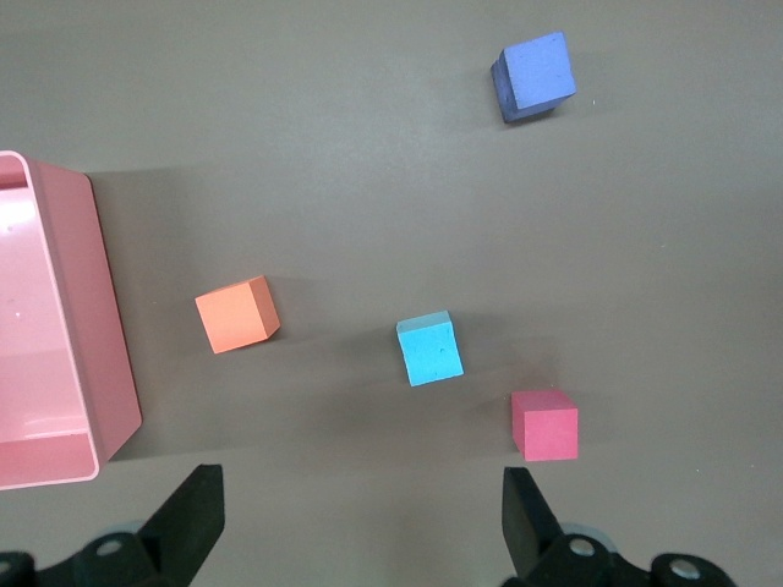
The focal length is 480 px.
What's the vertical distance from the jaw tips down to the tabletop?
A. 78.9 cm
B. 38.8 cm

B

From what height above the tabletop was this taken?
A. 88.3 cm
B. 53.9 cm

B

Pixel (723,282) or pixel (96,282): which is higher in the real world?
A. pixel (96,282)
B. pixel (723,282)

A

